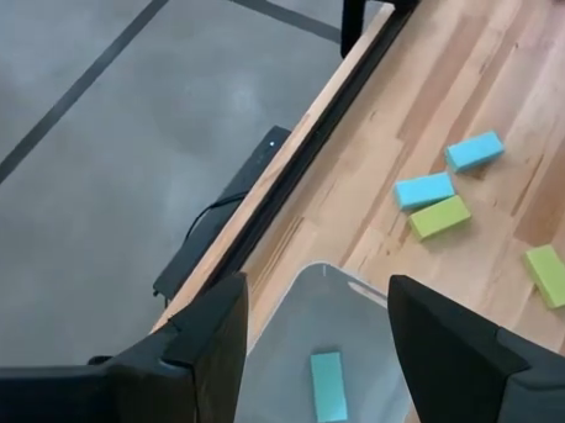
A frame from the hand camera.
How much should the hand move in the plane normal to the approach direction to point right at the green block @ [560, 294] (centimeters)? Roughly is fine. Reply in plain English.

The in-plane displacement from the gripper axis to the green block @ [560, 294] amounts to 26 centimeters to the right and 14 centimeters down.

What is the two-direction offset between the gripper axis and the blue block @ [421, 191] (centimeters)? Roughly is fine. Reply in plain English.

The in-plane displacement from the gripper axis to the blue block @ [421, 191] amounts to 13 centimeters to the right and 6 centimeters down.

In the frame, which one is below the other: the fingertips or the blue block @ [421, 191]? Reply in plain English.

In the frame, the fingertips are below the blue block @ [421, 191].

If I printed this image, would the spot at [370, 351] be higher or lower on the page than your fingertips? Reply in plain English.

In the image, the spot at [370, 351] appears lower than the fingertips.

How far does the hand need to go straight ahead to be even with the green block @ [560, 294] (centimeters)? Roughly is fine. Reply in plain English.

Along the gripper's pointing direction, the green block @ [560, 294] lies ahead of the fingertips by 25 centimeters.

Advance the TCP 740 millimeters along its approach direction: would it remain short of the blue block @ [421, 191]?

no

